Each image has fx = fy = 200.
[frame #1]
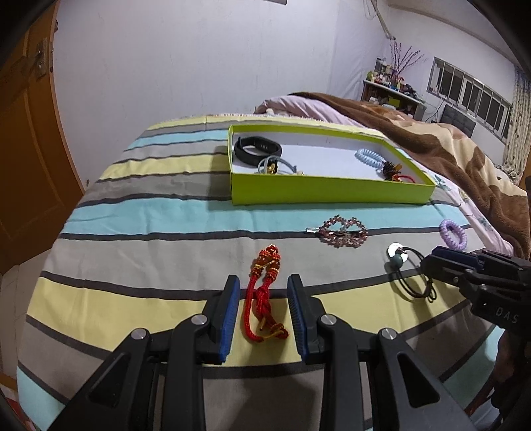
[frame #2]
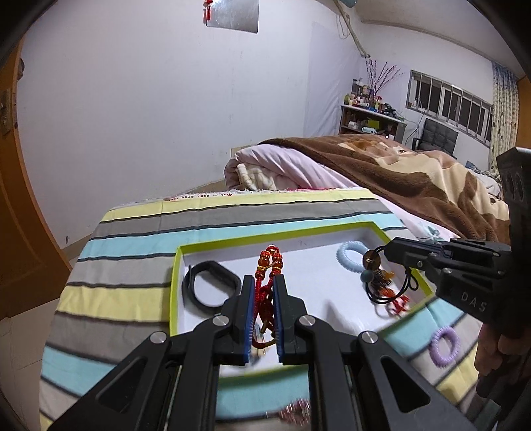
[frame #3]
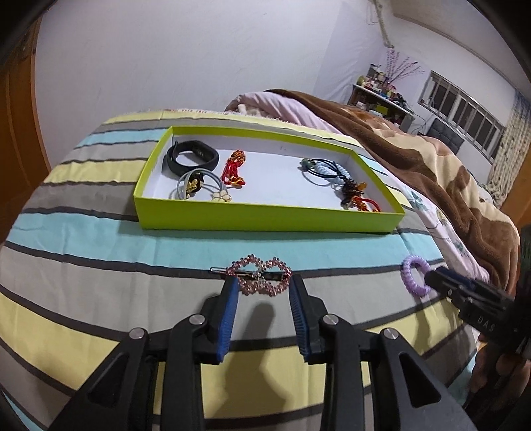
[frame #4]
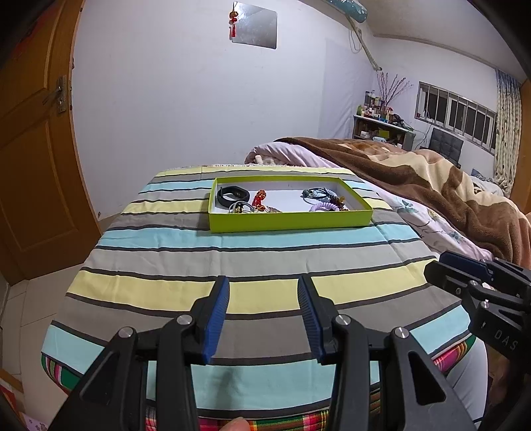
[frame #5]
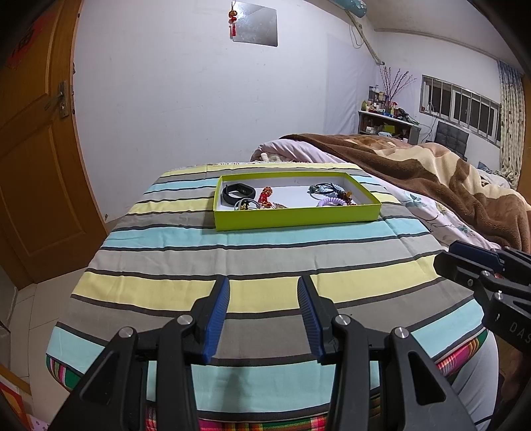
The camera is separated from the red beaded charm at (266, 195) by 0.374 m.
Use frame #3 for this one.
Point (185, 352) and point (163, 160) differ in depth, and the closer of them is point (185, 352).
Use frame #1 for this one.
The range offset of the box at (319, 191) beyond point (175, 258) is 0.044 m.
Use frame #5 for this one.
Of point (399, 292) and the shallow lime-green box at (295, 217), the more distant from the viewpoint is the shallow lime-green box at (295, 217).
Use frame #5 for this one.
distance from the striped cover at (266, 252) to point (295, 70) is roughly 1.738 m
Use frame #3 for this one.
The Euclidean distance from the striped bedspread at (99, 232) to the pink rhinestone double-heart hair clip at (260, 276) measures 0.144 m.
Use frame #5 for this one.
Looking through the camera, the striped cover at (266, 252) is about 0.262 m away.
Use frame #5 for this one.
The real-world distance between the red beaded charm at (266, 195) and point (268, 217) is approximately 0.092 m.
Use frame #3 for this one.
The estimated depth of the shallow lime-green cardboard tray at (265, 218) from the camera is 0.162 m.
